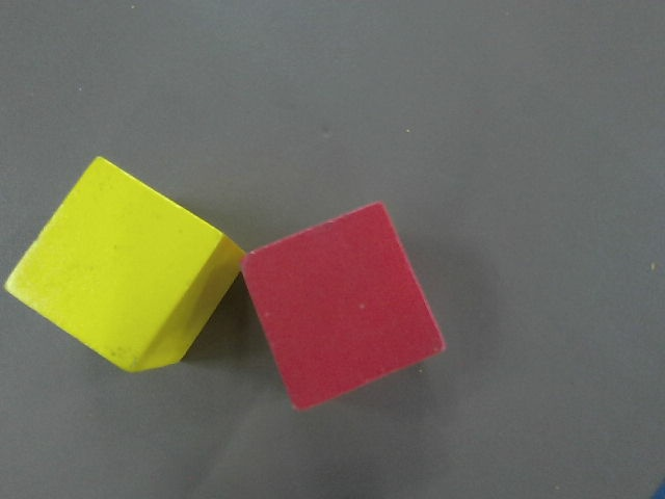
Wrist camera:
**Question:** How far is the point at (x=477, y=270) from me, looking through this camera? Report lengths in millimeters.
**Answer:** 199 mm

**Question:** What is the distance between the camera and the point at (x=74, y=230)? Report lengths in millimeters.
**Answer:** 149 mm

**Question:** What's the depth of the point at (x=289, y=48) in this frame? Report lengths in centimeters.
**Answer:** 21.6 cm

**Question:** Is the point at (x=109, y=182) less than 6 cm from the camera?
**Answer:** nope

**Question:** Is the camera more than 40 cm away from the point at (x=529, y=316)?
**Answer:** nope

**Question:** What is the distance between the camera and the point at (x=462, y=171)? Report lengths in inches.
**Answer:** 8.1 in

